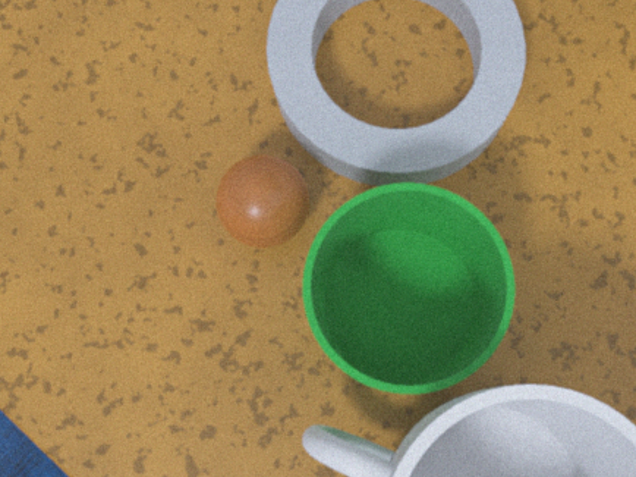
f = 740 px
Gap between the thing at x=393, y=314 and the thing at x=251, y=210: 0.016m
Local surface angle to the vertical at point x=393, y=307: 90 deg
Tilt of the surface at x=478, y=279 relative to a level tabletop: 85 deg
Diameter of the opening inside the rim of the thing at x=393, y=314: 0.072m
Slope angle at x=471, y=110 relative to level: 0 deg
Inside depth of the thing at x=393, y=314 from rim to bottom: 0.059m
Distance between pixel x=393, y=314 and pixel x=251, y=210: 0.078m
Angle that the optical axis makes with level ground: 78 deg
